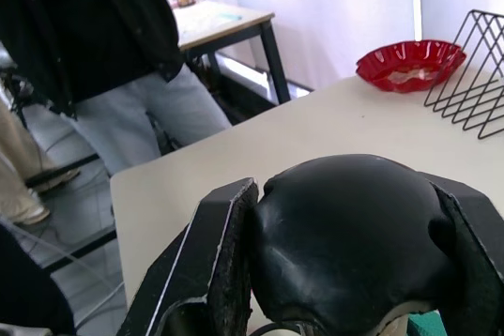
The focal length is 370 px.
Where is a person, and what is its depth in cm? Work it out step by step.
Location: (100, 36)
Edges: (21, 73), (172, 11)
Size in the image = sqrt((172 - 21)**2 + (73 - 11)**2) = 163 px
Actual size ~ 39.0 cm
Distance = focal length * actual size / size in the image = 370 * 39.0 / 163 = 88.5 cm
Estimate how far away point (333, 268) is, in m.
0.063
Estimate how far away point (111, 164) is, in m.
1.057
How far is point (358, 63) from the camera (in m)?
0.882
